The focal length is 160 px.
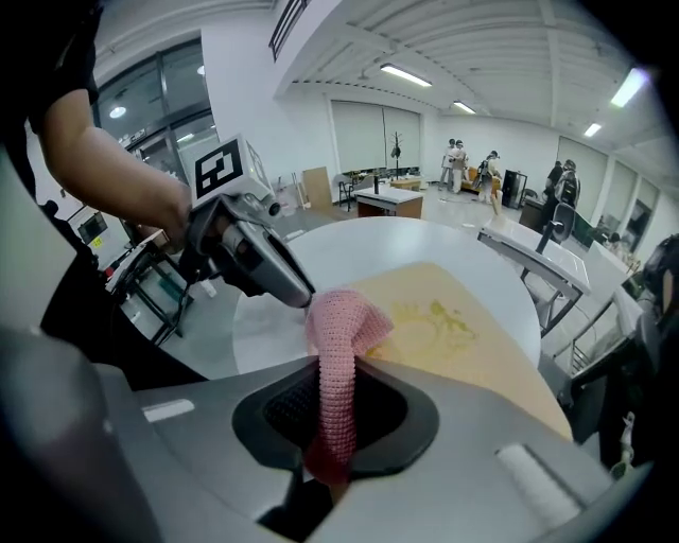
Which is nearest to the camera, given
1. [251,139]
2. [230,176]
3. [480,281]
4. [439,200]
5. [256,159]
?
[230,176]

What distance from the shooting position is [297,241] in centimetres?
39.6

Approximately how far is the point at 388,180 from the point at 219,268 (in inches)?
207.60

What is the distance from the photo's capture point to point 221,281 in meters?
1.62

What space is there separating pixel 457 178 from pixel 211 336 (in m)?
6.45

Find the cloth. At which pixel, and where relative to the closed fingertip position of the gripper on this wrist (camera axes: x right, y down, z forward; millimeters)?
(337, 349), offset (7, -16, -29)

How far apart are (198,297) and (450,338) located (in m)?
2.11

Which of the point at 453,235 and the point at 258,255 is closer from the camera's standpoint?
the point at 258,255

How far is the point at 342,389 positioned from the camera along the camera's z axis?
6.9 cm

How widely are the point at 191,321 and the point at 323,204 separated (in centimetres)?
352.7

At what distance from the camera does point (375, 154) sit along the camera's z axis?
150.23 inches

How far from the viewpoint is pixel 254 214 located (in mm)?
154

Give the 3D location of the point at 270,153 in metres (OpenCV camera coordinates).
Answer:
(-1.372, -2.489, 2.621)

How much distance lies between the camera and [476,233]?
2.18 metres

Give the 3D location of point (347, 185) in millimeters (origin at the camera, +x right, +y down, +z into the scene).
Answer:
(233, -2288, 3681)

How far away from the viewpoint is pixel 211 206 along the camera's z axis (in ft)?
0.38

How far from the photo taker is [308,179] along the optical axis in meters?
3.25

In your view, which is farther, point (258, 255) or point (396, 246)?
point (396, 246)

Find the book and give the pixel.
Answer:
[467,340]
